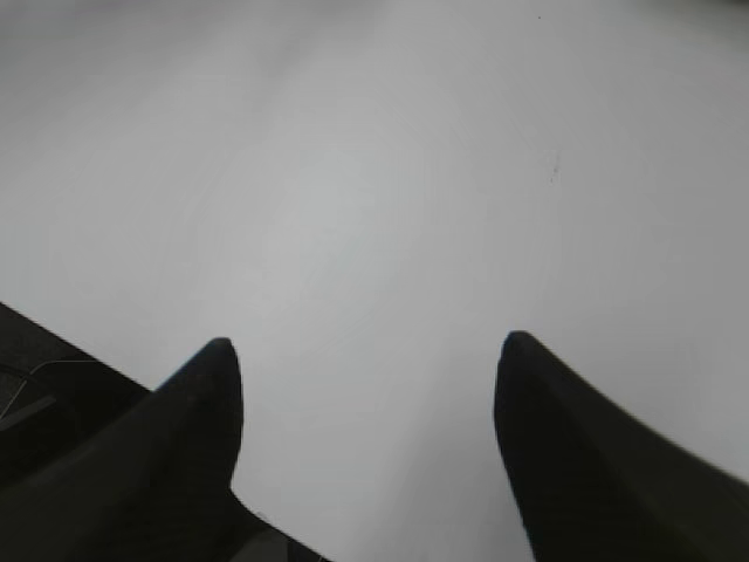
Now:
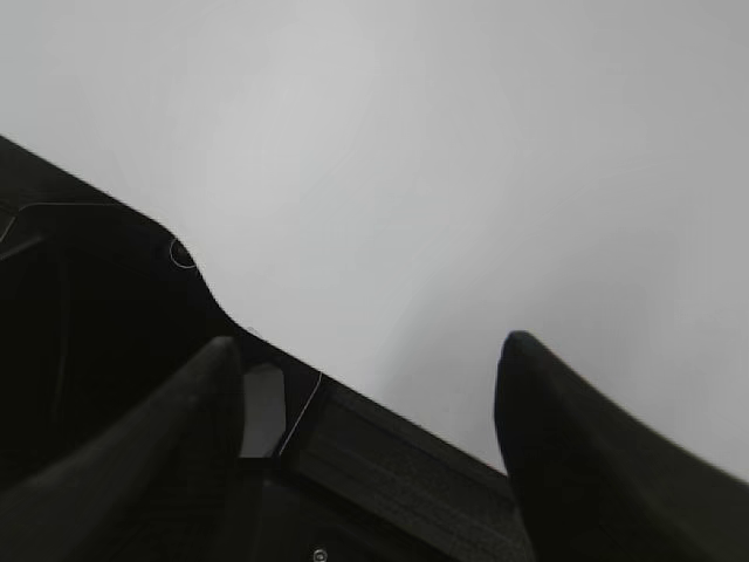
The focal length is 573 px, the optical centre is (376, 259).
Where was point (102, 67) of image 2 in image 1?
[142, 268]
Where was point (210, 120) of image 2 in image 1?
[233, 312]
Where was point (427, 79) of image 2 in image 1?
[425, 275]
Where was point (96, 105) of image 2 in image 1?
[133, 301]
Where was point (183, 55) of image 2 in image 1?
[213, 257]
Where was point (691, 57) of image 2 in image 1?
[656, 256]
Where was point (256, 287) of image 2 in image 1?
[267, 470]
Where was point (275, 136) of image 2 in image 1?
[290, 326]
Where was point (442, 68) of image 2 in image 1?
[438, 266]
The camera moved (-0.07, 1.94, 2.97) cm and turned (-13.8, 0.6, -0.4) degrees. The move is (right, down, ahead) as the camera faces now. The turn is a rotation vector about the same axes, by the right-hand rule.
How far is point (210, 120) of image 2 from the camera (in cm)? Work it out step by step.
Match in image 1: (233, 312)
Lens distortion: small
Without the rotation = (233, 312) rotated by (13.8, -0.6, 0.4) degrees = (226, 172)
Disparity in y = 172 - 120 = 52 px
Pixels from centre = 172 - 259 = -87 px
Depth = (focal length * move down - pixels from centre * move ahead) / disparity = (573 * 1.94 - (-87) * 2.97) / 52 = (1111.62 - (-258.39)) / 52 = 1370.01 / 52 = 26.3 cm
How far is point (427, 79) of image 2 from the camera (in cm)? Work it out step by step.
Match in image 1: (425, 275)
Lens distortion: small
Without the rotation = (425, 275) rotated by (13.8, -0.6, 0.4) degrees = (420, 135)
Disparity in y = 135 - 79 = 56 px
Pixels from centre = 135 - 259 = -124 px
Depth = (focal length * move down - pixels from centre * move ahead) / disparity = (573 * 1.94 - (-124) * 2.97) / 56 = (1111.62 - (-368.28)) / 56 = 1479.9 / 56 = 26.4 cm
